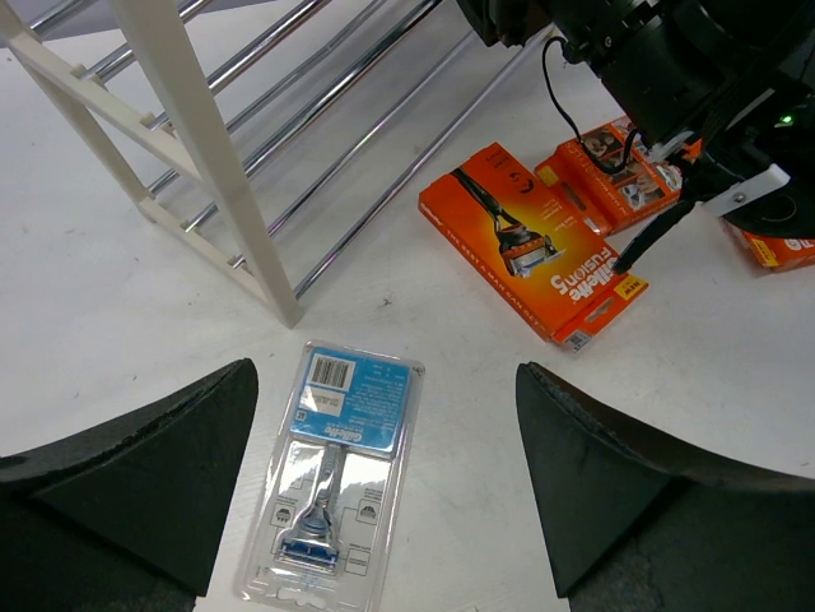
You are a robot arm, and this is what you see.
Compared with the fingertips, the chrome rod located at x=329, y=258 sits off to the side by 6.6 centimeters to the left.
I need to move sideways to line up with the orange pack located at x=527, y=242, and the move is 10.9 centimeters to the right.
The distance between the lens and the orange pack located at x=527, y=242 is 43.9 centimeters.
The straight-line distance between the gripper tips and the white shelf leg located at x=154, y=31 is 13.9 centimeters.
